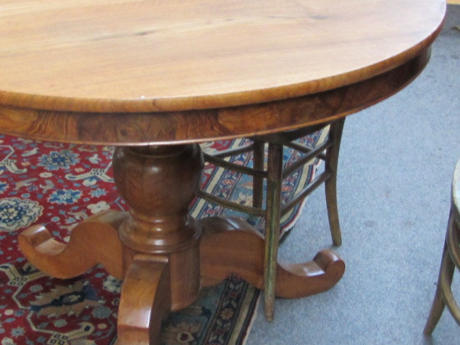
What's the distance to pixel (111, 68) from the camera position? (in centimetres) 190 cm
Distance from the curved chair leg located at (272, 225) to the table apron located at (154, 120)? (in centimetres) 78 cm
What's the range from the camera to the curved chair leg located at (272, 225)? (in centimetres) 254 cm
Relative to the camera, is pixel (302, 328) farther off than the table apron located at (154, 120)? Yep
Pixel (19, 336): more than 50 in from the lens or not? Yep
